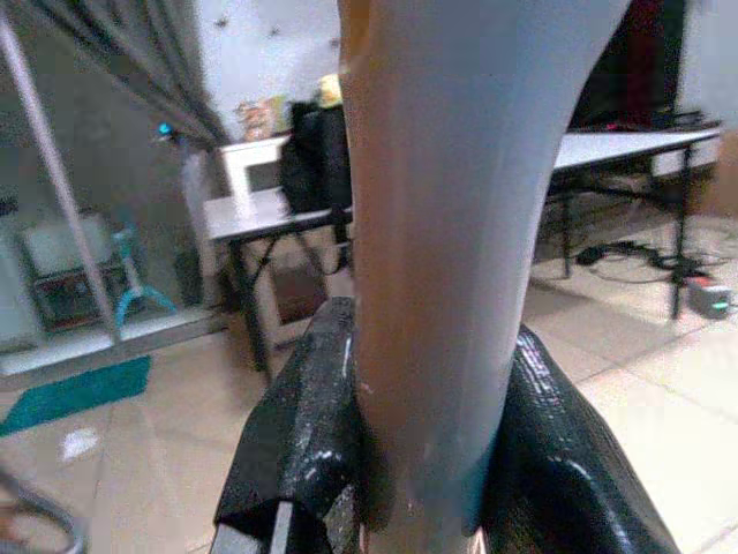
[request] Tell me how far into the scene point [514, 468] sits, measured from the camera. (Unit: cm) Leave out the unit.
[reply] 6.1
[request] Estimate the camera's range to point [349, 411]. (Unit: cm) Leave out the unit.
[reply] 6.2
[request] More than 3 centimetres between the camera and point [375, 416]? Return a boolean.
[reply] true
